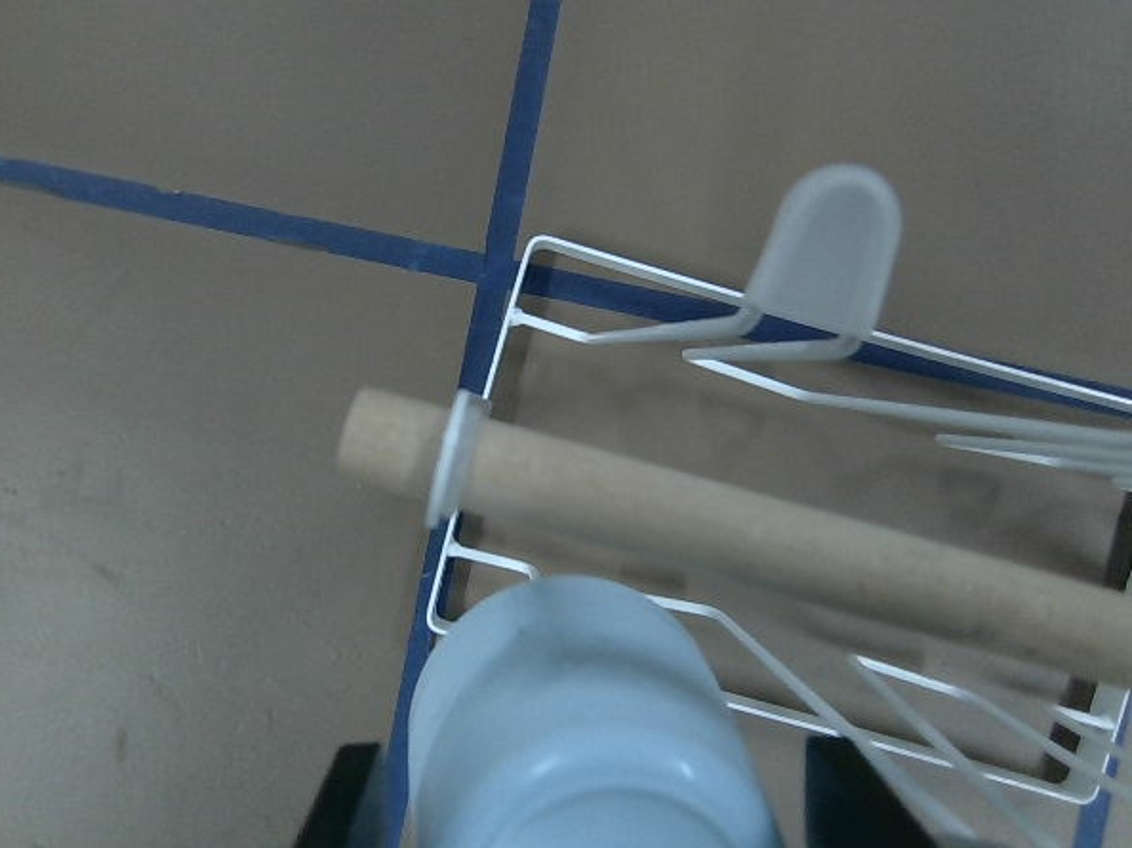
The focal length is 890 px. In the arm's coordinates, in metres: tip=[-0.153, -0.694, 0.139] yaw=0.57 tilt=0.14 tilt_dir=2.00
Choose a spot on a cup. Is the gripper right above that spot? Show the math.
Cup: at (580, 763)
Where the gripper would land: (591, 776)
Error right in the picture ≈ -0.003 m
Error up in the picture ≈ 0.008 m
Picture right, in the arm's axes = (cos(yaw), sin(yaw)) = (cos(0.57), sin(0.57)) = (0.842, 0.540)
Picture up, in the arm's axes = (-sin(yaw), cos(yaw)) = (-0.540, 0.842)
Move = error right × picture right + error up × picture up = -0.003 × (0.842, 0.540) + 0.008 × (-0.540, 0.842) = (-0.007, 0.005) m
Goal = tip + move = (-0.153, -0.694) + (-0.007, 0.005) = (-0.160, -0.689) m
Length of the move = √((-0.007)² + 0.005²) = 0.009 m
Lined up (within 0.02 m)? 0.009 < 0.02, so yes
